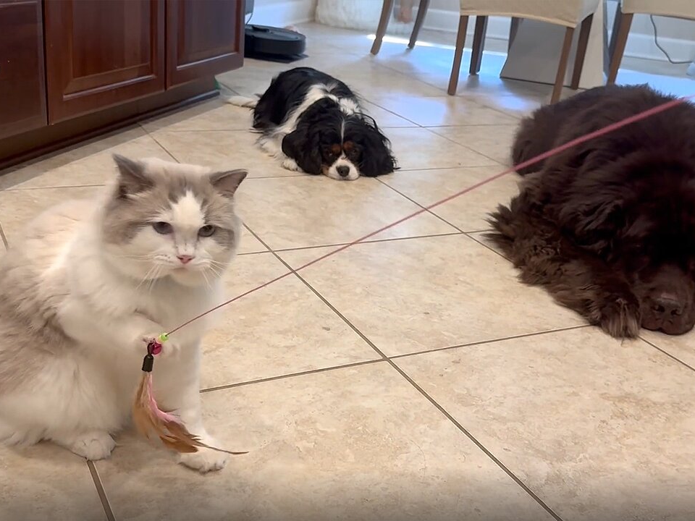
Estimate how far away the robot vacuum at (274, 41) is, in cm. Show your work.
Edges: (244, 40), (305, 47)
Real span ≈ 40.7 cm
Span in pixels = √((305 − 244)² + (47 − 40)²) = 61 px
Focal length ≈ 710 px
Depth = focal length × real span ÷ span in pixels = 710 × 40.7 ÷ 61 = 473.7 cm
